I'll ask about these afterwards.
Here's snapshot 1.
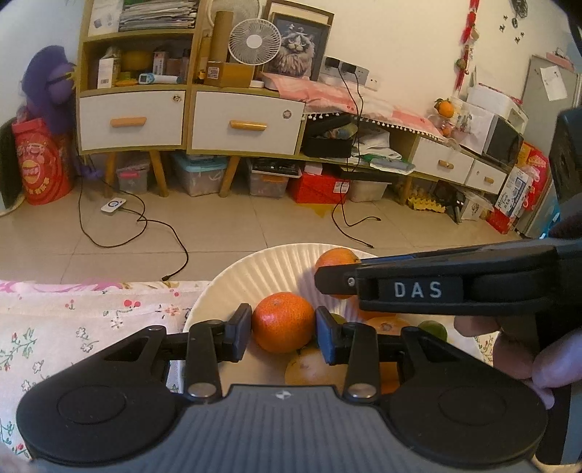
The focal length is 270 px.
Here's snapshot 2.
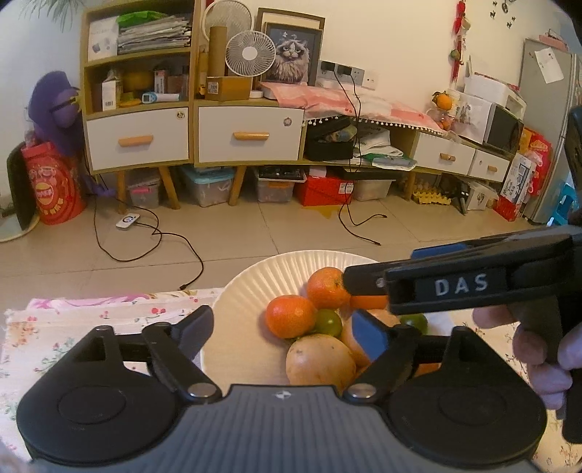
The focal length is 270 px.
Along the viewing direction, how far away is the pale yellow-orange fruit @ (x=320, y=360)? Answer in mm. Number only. 170
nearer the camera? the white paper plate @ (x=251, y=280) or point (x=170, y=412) point (x=170, y=412)
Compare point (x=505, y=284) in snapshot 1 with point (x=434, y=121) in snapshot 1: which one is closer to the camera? point (x=505, y=284) in snapshot 1
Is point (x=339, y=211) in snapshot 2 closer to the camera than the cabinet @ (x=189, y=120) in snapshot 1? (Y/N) N
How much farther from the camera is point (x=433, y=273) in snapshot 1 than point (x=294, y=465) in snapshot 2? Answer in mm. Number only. 47
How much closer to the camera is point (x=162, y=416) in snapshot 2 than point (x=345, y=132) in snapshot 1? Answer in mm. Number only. 832
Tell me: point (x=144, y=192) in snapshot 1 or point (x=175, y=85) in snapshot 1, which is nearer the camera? point (x=175, y=85) in snapshot 1
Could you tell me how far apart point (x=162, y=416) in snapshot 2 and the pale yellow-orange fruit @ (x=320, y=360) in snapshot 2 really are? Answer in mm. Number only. 138
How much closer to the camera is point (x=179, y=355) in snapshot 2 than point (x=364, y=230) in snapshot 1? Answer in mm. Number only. 929
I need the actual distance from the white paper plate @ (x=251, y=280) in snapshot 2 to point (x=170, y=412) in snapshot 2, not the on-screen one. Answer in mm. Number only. 177
